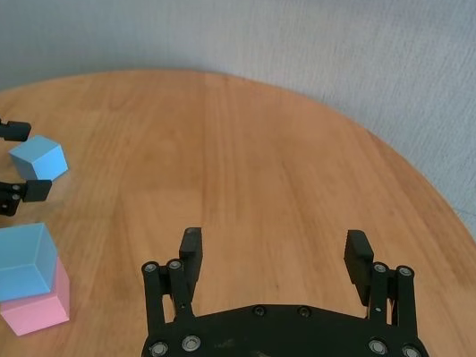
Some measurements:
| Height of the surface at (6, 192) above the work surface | 4 cm |
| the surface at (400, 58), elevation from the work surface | 8 cm |
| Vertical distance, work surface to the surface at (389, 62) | 7 cm |
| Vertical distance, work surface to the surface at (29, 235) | 6 cm |
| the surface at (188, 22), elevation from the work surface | 6 cm |
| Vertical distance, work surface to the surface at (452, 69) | 8 cm |
